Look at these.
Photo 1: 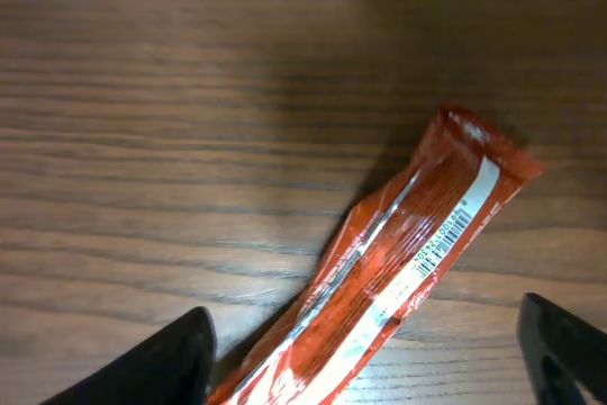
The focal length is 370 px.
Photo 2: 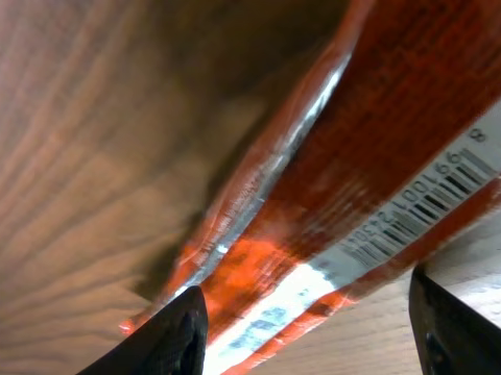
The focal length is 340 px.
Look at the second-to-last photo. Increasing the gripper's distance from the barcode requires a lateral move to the left.
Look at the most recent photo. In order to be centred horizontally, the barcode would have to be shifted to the left.
